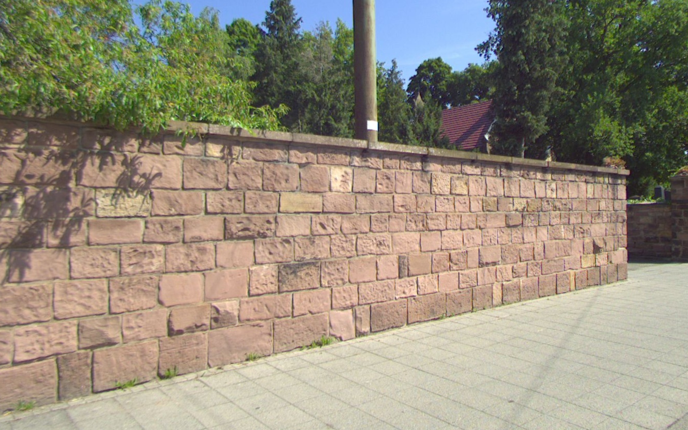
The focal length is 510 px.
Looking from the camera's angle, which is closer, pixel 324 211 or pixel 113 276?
pixel 113 276

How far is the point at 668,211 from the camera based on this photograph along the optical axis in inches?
508

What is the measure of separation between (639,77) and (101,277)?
3582 cm

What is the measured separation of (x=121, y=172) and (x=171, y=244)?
64 cm

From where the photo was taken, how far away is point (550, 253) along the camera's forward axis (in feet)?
24.5

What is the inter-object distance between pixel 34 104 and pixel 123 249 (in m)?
1.12

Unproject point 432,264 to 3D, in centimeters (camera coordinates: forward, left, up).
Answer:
(593, -104, -55)

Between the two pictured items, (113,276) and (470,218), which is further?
(470,218)

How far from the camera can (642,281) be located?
8.77 meters

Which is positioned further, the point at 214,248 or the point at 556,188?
the point at 556,188

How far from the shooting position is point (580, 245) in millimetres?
8034

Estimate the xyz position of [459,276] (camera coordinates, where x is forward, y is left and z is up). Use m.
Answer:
(6.21, -1.42, -0.72)

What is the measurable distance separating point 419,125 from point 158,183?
26.4 metres

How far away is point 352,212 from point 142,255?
204cm

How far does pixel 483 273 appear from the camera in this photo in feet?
21.3

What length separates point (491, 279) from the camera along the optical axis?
6.60 m

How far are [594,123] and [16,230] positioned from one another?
2602 centimetres

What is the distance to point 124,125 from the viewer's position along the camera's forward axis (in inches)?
153

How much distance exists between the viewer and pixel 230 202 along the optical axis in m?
4.40

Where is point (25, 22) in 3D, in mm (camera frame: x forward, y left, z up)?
(3257, 1972, 1147)

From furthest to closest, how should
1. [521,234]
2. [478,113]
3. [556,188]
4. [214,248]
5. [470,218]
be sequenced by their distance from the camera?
[478,113] → [556,188] → [521,234] → [470,218] → [214,248]

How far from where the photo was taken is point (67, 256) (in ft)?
12.1

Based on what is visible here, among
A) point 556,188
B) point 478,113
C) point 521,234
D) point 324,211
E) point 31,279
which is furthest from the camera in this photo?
point 478,113
